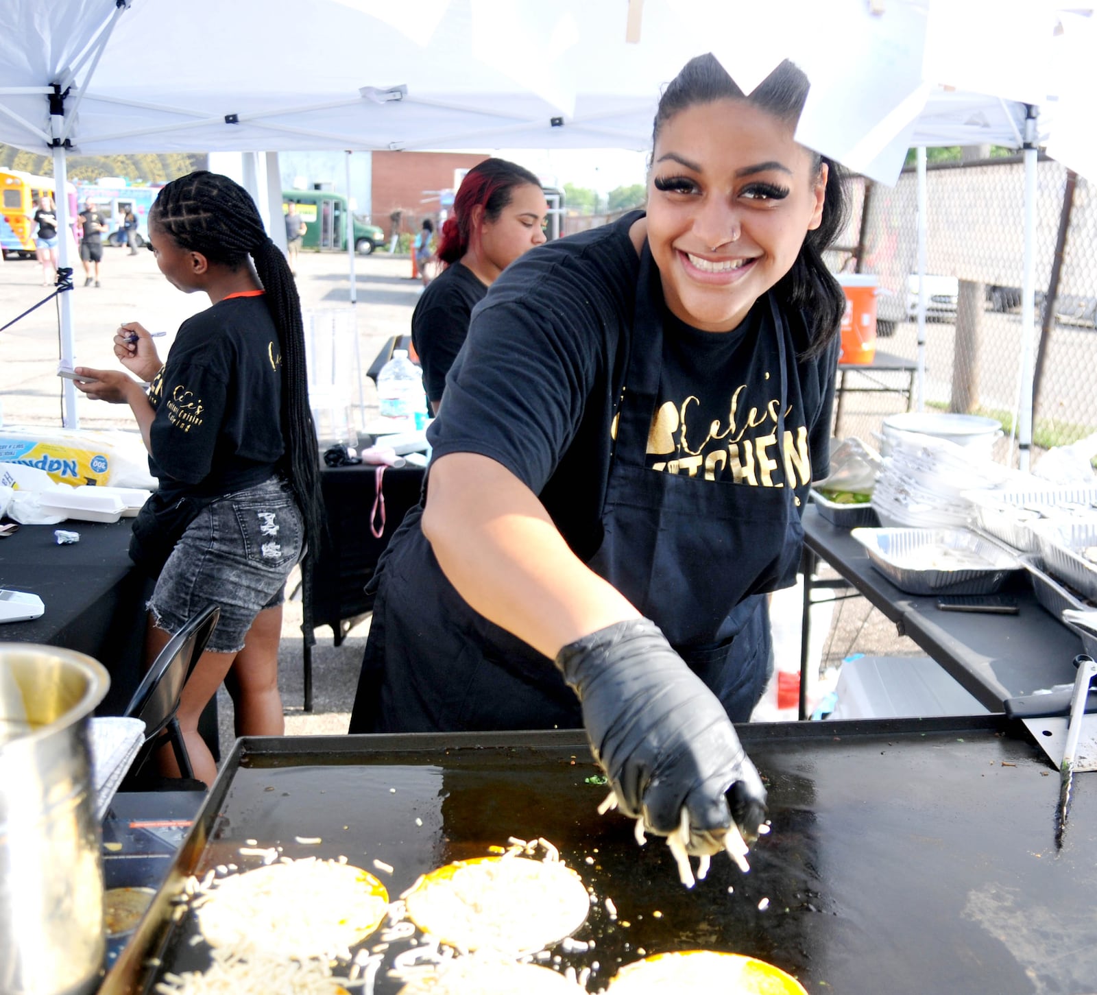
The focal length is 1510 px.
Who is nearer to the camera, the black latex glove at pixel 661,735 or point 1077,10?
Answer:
black latex glove at pixel 661,735
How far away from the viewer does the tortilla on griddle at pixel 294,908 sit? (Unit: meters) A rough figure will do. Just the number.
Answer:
1.3
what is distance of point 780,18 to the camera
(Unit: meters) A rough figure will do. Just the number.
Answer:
1.3
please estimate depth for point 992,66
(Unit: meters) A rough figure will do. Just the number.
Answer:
1.3
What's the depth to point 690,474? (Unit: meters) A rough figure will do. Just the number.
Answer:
1.5
